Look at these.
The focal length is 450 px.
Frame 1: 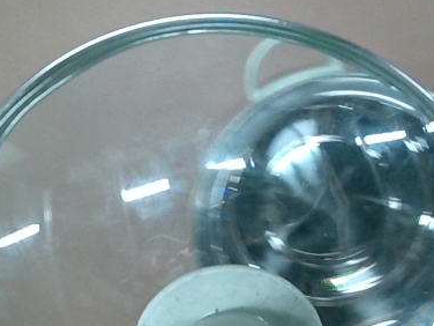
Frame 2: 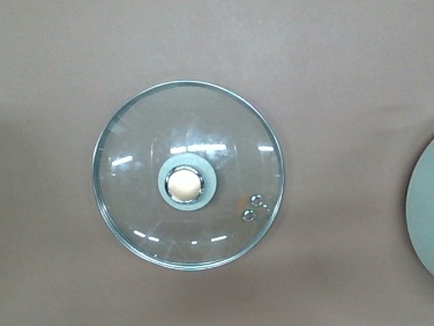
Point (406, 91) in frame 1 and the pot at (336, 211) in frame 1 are 103 mm apart.
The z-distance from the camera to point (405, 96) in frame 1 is 191 mm.
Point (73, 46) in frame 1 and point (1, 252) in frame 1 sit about 218 mm from each other.
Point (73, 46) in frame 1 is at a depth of 465 mm.
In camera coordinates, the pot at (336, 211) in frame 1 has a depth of 268 mm.
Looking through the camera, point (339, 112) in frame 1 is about 240 mm away.
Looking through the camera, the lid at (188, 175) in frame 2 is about 520 mm away.
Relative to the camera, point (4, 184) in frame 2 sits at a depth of 585 mm.
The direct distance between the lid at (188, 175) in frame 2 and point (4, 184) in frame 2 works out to 244 mm.
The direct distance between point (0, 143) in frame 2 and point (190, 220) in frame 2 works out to 253 mm.
